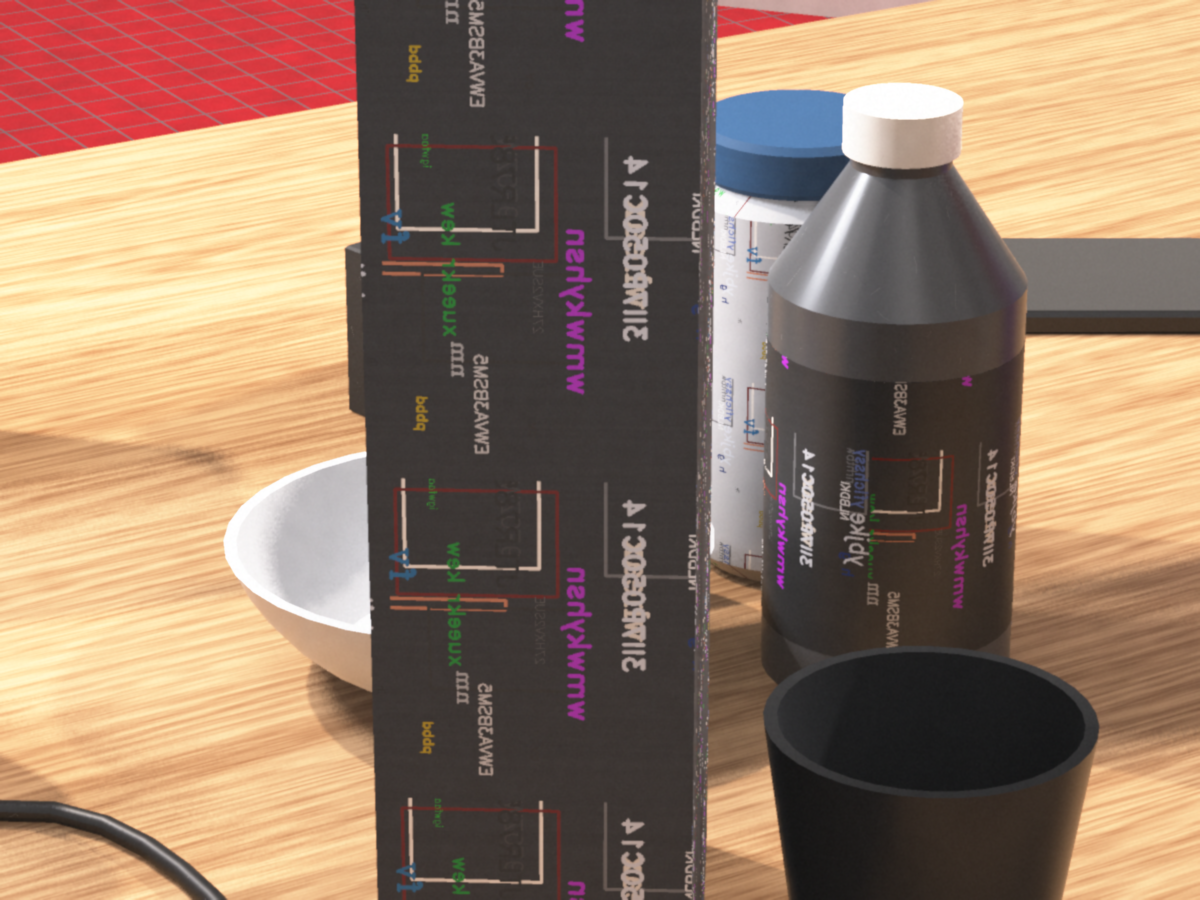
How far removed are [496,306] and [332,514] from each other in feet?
1.267

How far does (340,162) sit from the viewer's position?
138.4 cm

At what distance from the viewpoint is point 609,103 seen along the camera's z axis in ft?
2.055

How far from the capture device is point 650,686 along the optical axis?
66.9 cm

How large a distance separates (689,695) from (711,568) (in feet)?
1.248

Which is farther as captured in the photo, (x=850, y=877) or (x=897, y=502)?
(x=897, y=502)

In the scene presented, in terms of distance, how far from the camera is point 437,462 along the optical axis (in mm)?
653

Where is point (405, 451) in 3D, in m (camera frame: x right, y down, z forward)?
(-0.034, 0.000, 0.653)

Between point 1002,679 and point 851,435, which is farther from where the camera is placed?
point 851,435

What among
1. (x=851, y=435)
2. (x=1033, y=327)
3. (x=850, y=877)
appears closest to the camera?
(x=850, y=877)

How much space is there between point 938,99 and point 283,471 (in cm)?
27.1

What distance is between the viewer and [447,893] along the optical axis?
0.687 m

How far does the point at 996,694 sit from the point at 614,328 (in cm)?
21.4

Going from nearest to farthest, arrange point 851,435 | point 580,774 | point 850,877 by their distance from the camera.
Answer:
point 580,774, point 850,877, point 851,435

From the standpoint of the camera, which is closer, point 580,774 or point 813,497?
point 580,774

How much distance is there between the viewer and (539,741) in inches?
26.53

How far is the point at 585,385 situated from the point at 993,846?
0.178 m

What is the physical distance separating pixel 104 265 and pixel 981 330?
1.451 ft

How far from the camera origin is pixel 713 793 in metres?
0.924

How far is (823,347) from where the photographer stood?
36.69 inches

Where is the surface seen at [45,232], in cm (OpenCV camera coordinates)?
(-19.6, -7.7, 131.2)

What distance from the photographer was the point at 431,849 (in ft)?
2.243

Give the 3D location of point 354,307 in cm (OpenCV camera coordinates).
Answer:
(-7.6, -4.4, 114.0)
